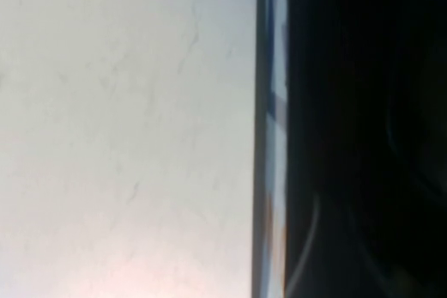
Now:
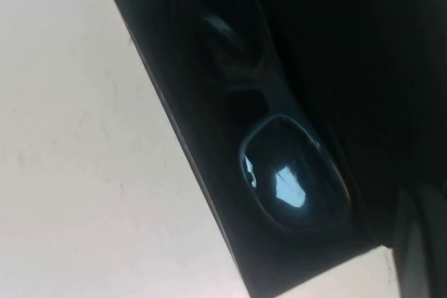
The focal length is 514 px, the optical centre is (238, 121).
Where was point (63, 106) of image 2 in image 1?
[100, 9]
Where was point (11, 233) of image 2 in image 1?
out of view
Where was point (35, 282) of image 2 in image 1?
out of view
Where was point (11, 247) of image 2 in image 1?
out of view
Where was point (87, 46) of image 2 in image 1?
out of view
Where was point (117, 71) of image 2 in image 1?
out of view
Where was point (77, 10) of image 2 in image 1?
out of view
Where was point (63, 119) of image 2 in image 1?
[90, 29]
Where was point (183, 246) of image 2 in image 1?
out of view
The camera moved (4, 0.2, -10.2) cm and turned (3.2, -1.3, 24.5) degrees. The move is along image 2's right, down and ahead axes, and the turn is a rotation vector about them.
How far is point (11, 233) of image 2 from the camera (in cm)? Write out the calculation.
In image 1: out of view, so can't triangulate
Depth by eye ~ 24.5 cm
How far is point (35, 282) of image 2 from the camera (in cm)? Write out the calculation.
In image 1: out of view, so can't triangulate
Depth by eye ~ 24.8 cm
